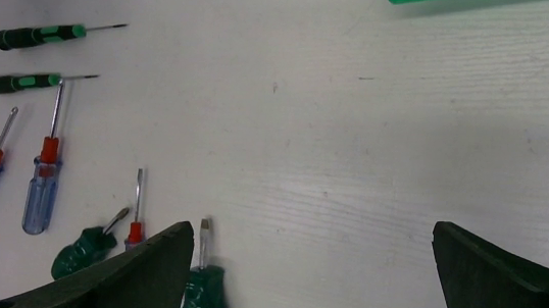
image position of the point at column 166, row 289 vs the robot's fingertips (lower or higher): lower
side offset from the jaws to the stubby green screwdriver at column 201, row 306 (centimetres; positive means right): -8.0
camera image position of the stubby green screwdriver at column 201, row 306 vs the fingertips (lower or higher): lower
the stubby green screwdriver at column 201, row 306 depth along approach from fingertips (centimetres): 3.8
